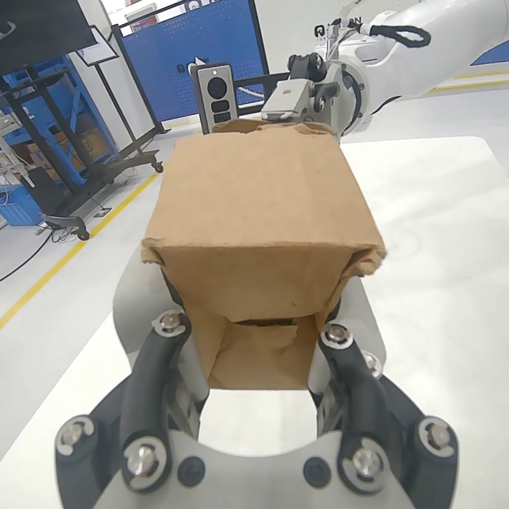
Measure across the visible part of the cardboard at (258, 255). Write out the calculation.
Real size ≈ 6.5 cm
Endpoints: (180, 294), (366, 203)
Size in the image = √((366 − 180)² + (294 − 203)²) = 207 px
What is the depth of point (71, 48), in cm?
203.8
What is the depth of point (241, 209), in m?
0.088
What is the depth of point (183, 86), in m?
3.173
